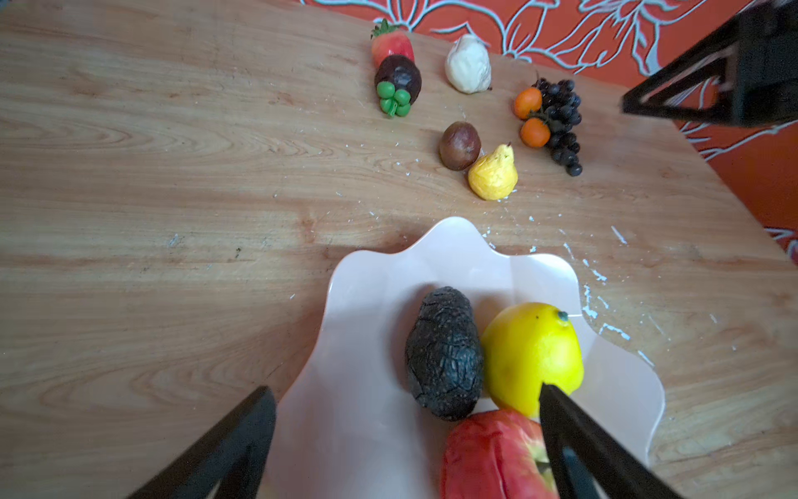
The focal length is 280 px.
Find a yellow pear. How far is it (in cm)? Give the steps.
Position in the image: (491, 174)
Endpoints: (484, 156), (509, 194)
Size in the image = √((509 − 484)² + (194 − 156)²) = 45 px
Physical size ≈ 5.1 cm
Distance from the camera = focal length × physical size / size in the image = 280 × 5.1 / 45 = 31.7 cm
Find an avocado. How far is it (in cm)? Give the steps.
Position in the image: (444, 359)
Endpoints: (405, 361), (482, 348)
Size in the image = √((482 − 405)² + (361 − 348)²) = 78 px
Physical size ≈ 5.2 cm
Distance from the camera = focal length × physical size / size in the image = 280 × 5.2 / 78 = 18.7 cm
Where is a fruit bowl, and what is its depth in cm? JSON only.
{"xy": [358, 442], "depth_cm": 17.6}
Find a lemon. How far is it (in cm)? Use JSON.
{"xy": [530, 344], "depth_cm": 17.3}
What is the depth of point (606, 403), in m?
0.211
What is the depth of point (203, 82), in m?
0.324
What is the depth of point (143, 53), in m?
0.321
